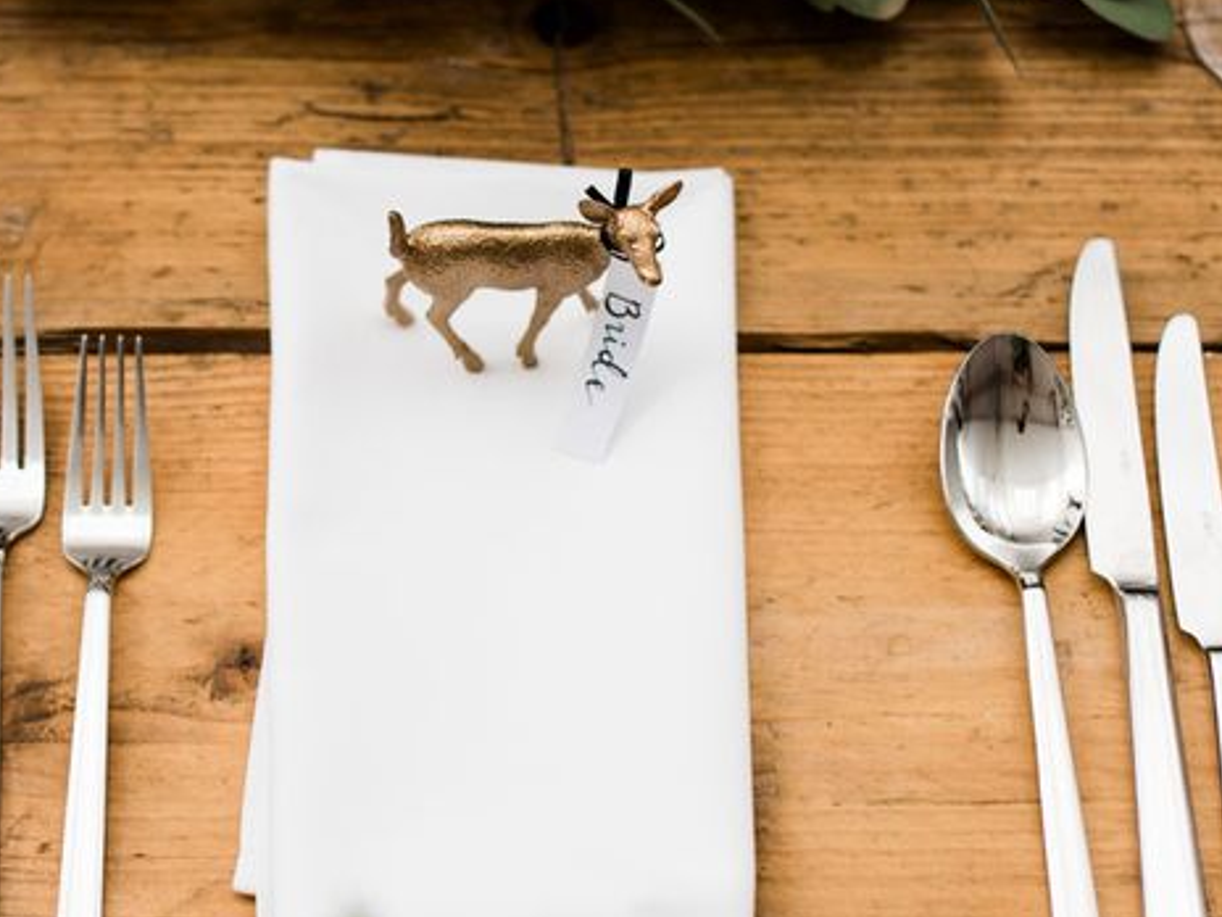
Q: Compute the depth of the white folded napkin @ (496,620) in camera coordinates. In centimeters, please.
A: 84.9 cm
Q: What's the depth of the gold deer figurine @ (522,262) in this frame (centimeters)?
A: 86.1 cm
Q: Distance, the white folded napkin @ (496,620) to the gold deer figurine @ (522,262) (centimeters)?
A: 9.6 cm
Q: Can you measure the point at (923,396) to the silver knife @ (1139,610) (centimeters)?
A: 9.0 cm
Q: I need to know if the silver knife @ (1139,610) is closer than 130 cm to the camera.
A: yes
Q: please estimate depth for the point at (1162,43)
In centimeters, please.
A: 98.2 cm
